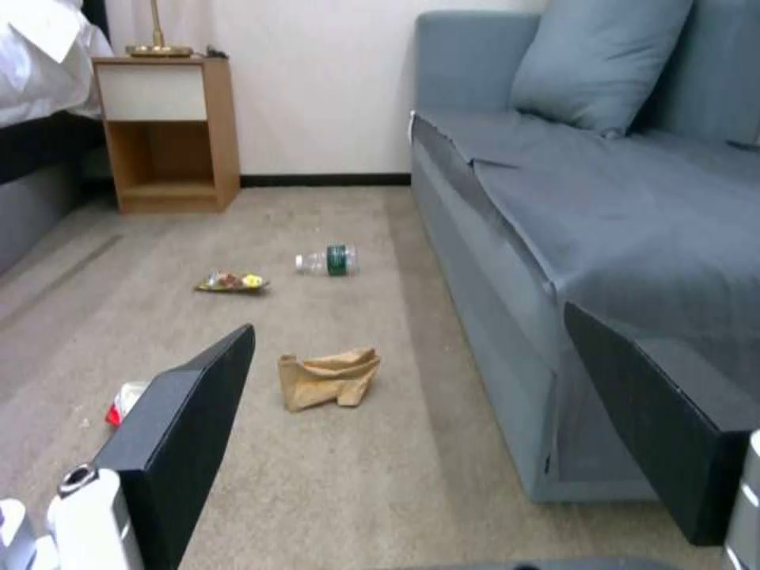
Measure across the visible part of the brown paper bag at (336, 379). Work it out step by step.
Actual size ~ 16.9 cm
Edge pixels: (281, 384), (374, 376)
Size in the image = sqrt((374 - 281)**2 + (384 - 376)**2) = 93 px
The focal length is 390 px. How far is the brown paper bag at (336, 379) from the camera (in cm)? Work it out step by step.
Depth = focal length * actual size / size in the image = 390 * 16.9 / 93 = 70.9 cm
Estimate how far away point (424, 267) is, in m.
1.185
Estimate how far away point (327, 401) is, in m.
0.718
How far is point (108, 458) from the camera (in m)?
0.070
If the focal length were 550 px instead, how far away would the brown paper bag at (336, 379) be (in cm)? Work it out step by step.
Depth = focal length * actual size / size in the image = 550 * 16.9 / 93 = 99.9 cm
